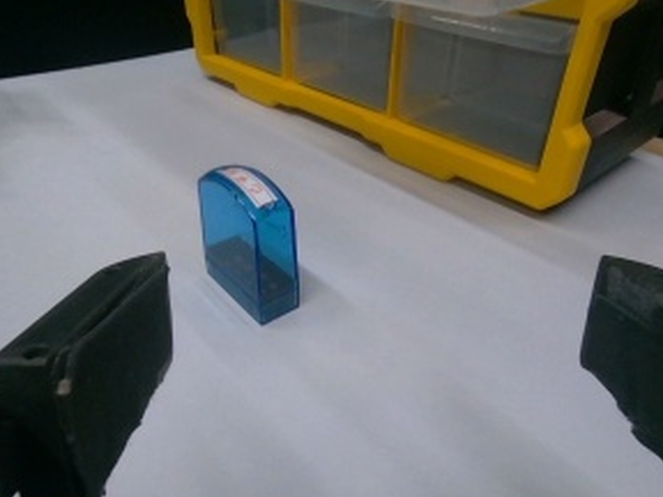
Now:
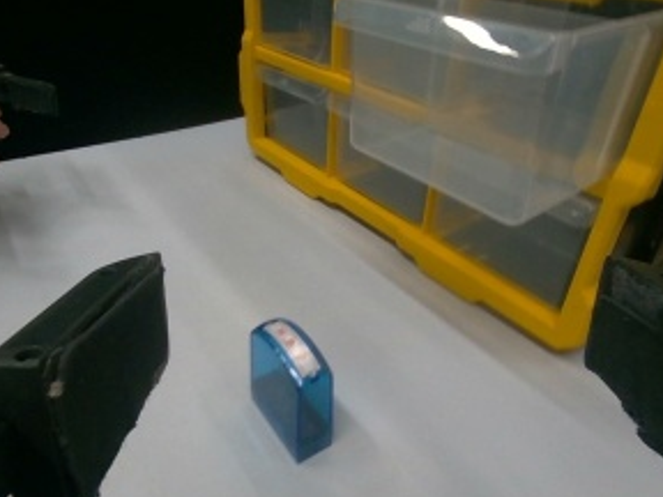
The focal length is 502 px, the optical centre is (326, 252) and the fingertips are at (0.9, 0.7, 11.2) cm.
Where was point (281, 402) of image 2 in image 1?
[239, 266]
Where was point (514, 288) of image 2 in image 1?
[490, 155]
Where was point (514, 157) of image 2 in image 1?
out of view
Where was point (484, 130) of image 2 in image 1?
out of view
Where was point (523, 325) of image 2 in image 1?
[502, 191]
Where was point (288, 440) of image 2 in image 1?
[250, 304]
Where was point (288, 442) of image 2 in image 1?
[250, 306]
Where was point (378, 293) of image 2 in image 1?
[345, 178]
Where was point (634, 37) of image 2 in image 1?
out of view
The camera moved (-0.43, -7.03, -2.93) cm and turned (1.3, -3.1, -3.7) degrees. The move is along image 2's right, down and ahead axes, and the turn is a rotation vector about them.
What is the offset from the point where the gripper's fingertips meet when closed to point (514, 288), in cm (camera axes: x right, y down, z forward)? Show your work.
In image 1: (490, 155)
Lens distortion: small
Without the rotation = (490, 155) rotated by (-1.3, 3.1, 3.7) degrees = (526, 177)
Parallax in y = 177 - 288 = -111 px
Pixels from centre = 177 - 252 = -75 px
Depth = (focal length * move down - pixels from centre * move ahead) / parallax = (502 * (-7.03) - (-75) * (-2.93)) / (-111) = (-3529.06 - 219.75) / (-111) = -3748.81 / (-111) = 33.8 cm
Right of the camera = (x - centre x) * depth / focal length = (514 - 326) * 33.8 / 502 = 12.7 cm
Down from the camera = (y - centre y) * depth / focal length = (288 - 252) * 33.8 / 502 = 2.4 cm
Offset = (right, down, depth) - fingertips = (12.7, 2.4, 33.8) - (0.9, 0.7, 11.2) = (11.8, 1.7, 22.6) cm
Is that point where the fingertips would close? no
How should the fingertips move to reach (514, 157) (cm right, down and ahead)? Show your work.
In image 1: out of view, so can't triangulate
Depth by eye: about 20.8 cm
Right of the camera = (x - centre x) * depth / focal length = (514 - 326) * 20.8 / 502 = 7.8 cm
Down from the camera = (y - centre y) * depth / focal length = (157 - 252) * 20.8 / 502 = -3.9 cm
Offset = (right, down, depth) - fingertips = (7.8, -3.9, 20.8) - (0.9, 0.7, 11.2) = (6.9, -4.6, 9.6) cm
Is that point where the fingertips would close? no
